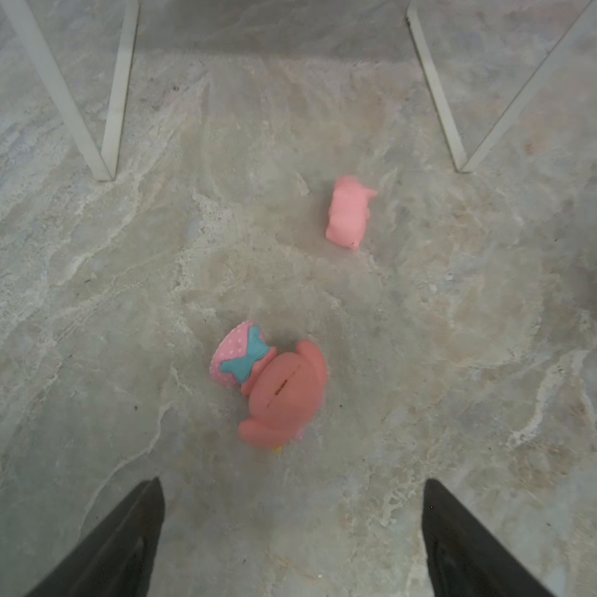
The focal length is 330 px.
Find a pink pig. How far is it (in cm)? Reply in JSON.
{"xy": [351, 195], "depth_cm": 22.3}
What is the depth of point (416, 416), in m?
0.204
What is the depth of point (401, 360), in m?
0.216
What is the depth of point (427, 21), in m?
0.355
